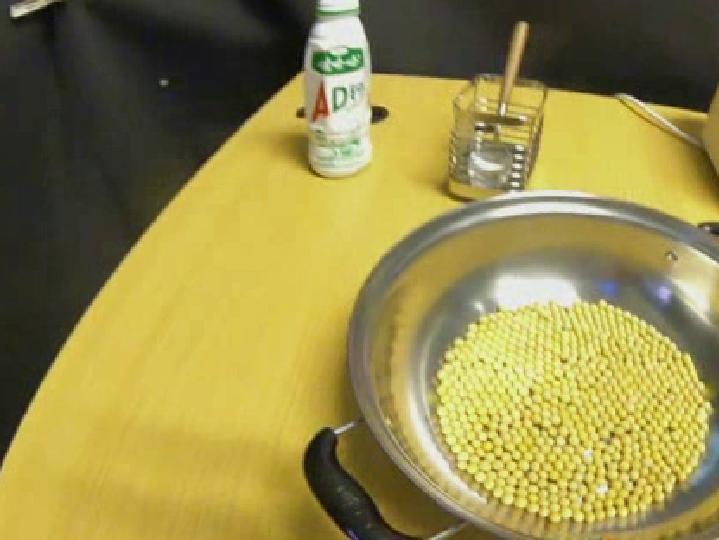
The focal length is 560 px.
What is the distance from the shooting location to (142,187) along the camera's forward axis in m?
0.92

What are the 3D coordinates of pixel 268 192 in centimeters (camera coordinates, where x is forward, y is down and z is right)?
(54.1, -8.3, -9.3)

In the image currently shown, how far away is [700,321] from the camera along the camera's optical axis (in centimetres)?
32.3

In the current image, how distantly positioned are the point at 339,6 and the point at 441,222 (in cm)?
25.7

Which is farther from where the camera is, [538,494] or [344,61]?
[344,61]

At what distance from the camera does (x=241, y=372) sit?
1.214 ft

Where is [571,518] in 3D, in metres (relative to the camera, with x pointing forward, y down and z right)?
(0.252, 0.148, 0.100)

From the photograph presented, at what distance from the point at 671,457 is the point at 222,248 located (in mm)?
388

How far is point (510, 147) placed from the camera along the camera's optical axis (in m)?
0.46

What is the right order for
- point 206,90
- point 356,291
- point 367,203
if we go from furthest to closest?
point 206,90
point 367,203
point 356,291

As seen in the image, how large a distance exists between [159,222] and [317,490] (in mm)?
369

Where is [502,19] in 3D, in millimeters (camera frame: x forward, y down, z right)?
(741, -422, 177)

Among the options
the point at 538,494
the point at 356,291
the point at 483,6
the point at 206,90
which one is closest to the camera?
the point at 538,494

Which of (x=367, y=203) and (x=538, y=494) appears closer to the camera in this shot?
(x=538, y=494)

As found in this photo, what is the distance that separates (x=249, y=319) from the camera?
16.14 inches

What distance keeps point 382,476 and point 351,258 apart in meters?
0.21

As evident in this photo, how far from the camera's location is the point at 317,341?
0.39m

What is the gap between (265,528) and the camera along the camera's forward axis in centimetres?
27.9

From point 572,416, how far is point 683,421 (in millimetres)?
70

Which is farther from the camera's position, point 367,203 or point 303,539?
point 367,203

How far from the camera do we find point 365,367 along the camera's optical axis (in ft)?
0.94

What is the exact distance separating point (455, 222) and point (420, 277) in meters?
0.05

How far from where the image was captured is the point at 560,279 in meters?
0.37
